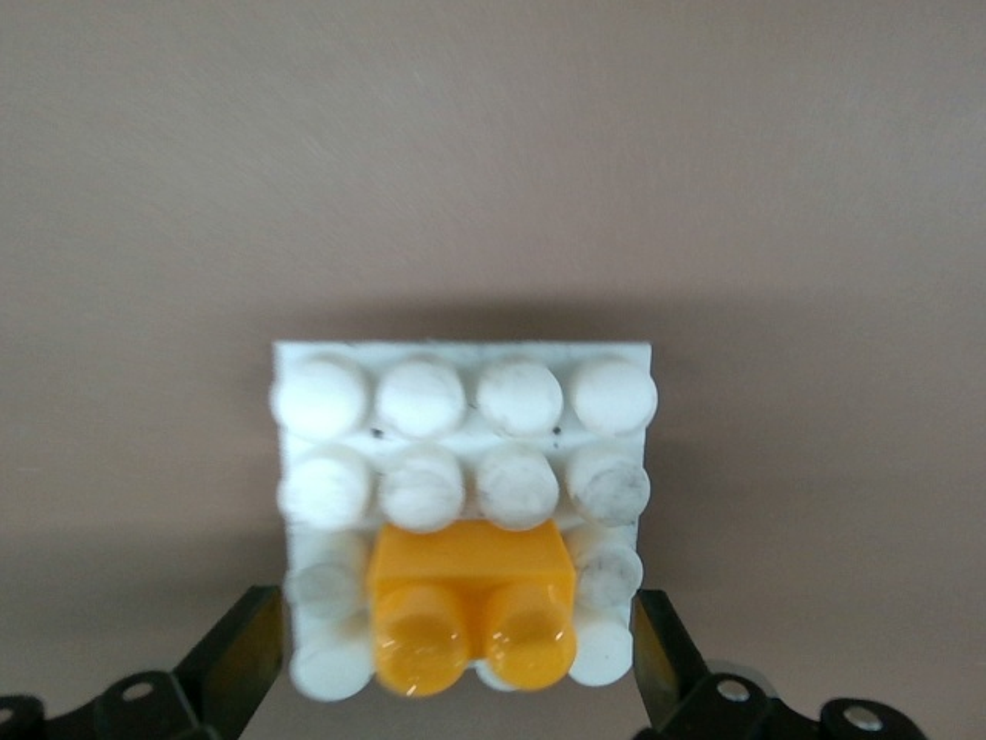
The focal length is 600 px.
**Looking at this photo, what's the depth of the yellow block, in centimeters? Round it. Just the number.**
16

